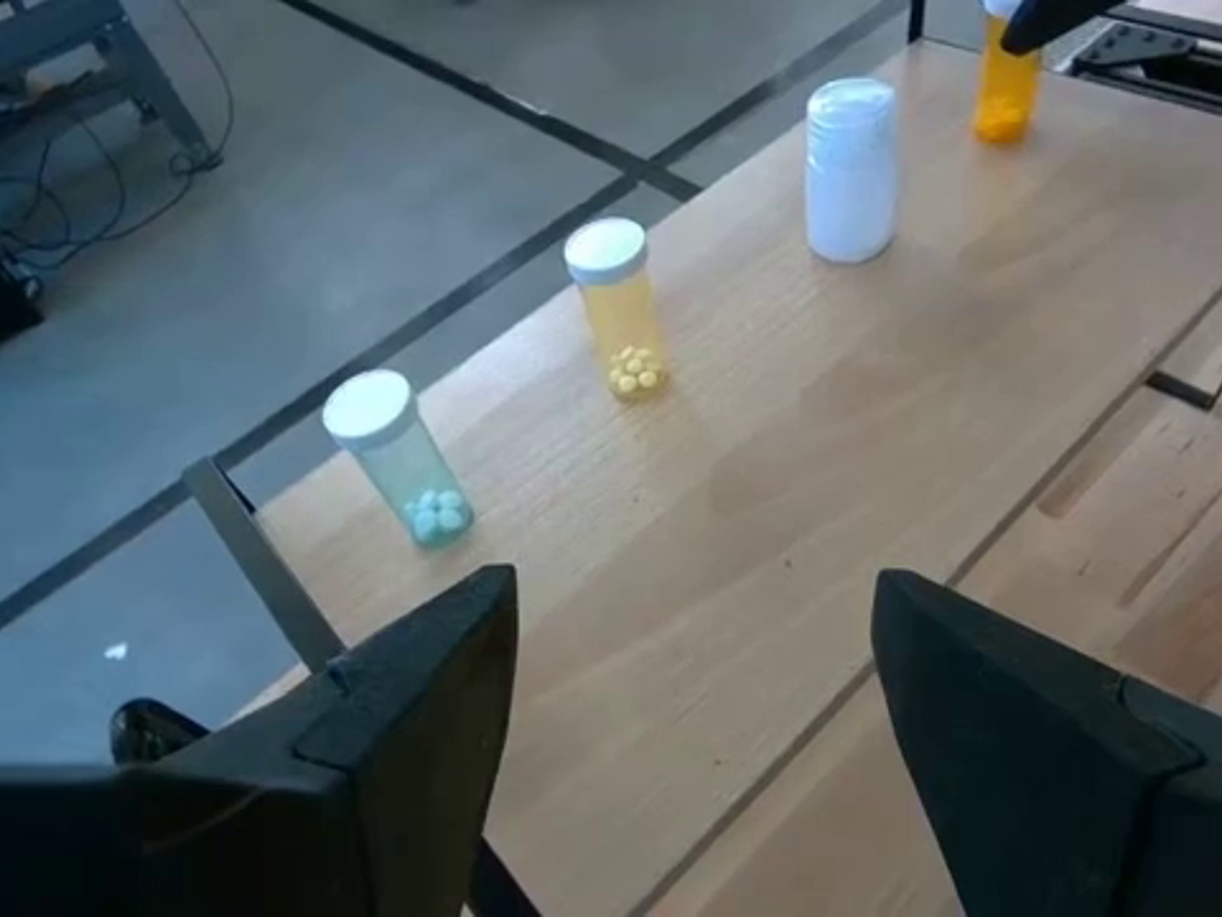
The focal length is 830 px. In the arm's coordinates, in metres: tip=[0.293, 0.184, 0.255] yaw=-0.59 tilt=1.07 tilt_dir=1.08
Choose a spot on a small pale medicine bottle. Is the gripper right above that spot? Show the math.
Small pale medicine bottle: pixel (372, 421)
Where the gripper would land: (771, 863)
Gap right in the picture ≈ -0.097 m
Gap up in the picture ≈ 0.104 m
Picture right, in the arm's axes = (cos(yaw), sin(yaw)) = (cos(-0.59), sin(-0.59)) = (0.831, -0.556)
Picture up, in the arm's axes = (-sin(yaw), cos(yaw)) = (0.556, 0.831)
Move = gap right × picture right + gap up × picture up = -0.097 × (0.831, -0.556) + 0.104 × (0.556, 0.831) = (-0.023, 0.140) m
Target = tip + move = (0.293, 0.184) + (-0.023, 0.140) = (0.270, 0.324) m
Distance to move = √((-0.023)² + 0.140²) = 0.142 m
Lined up (within 0.02 m)? 0.142 ≥ 0.02, so no
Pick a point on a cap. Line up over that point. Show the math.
Cap: pixel (607, 250)
Where the gripper would land: (771, 863)
Gap right in the picture ≈ -0.030 m
Gap up in the picture ≈ 0.164 m
Picture right, in the arm's axes = (cos(yaw), sin(yaw)) = (cos(-0.59), sin(-0.59)) = (0.831, -0.556)
Picture up, in the arm's axes = (-sin(yaw), cos(yaw)) = (0.556, 0.831)
Move = gap right × picture right + gap up × picture up = -0.030 × (0.831, -0.556) + 0.164 × (0.556, 0.831) = (0.066, 0.153) m
Target = tip + move = (0.293, 0.184) + (0.066, 0.153) = (0.359, 0.337) m
Distance to move = √(0.066² + 0.153²) = 0.167 m
Lined up to begin with (within 0.02 m)? 0.167 ≥ 0.02, so no
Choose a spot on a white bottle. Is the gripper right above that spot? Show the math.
White bottle: pixel (854, 103)
Where the gripper would land: (771, 863)
Gap right in the picture ≈ 0.057 m
Gap up in the picture ≈ 0.227 m
Picture right, in the arm's axes = (cos(yaw), sin(yaw)) = (cos(-0.59), sin(-0.59)) = (0.831, -0.556)
Picture up, in the arm's axes = (-sin(yaw), cos(yaw)) = (0.556, 0.831)
Move = gap right × picture right + gap up × picture up = 0.057 × (0.831, -0.556) + 0.227 × (0.556, 0.831) = (0.174, 0.157) m
Target = tip + move = (0.293, 0.184) + (0.174, 0.157) = (0.467, 0.341) m
Distance to move = √(0.174² + 0.157²) = 0.234 m
Lined up (within 0.02 m)? 0.234 ≥ 0.02, so no
